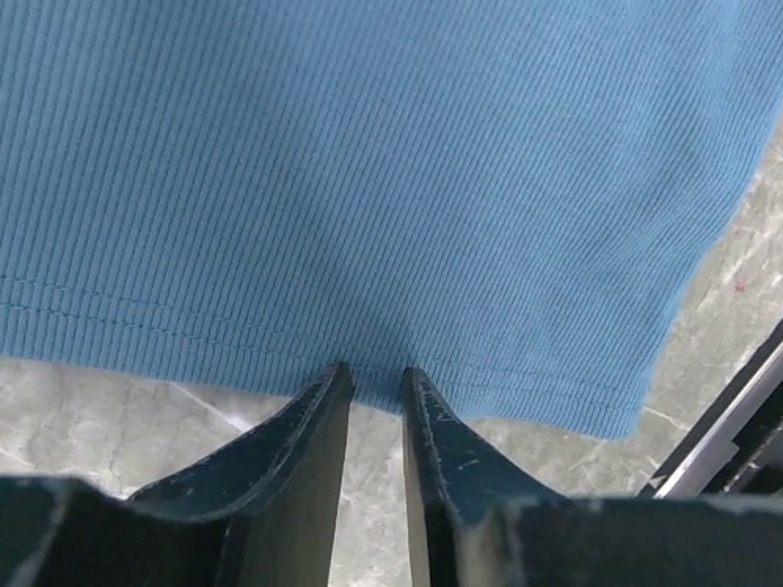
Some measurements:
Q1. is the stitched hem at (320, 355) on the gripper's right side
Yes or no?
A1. no

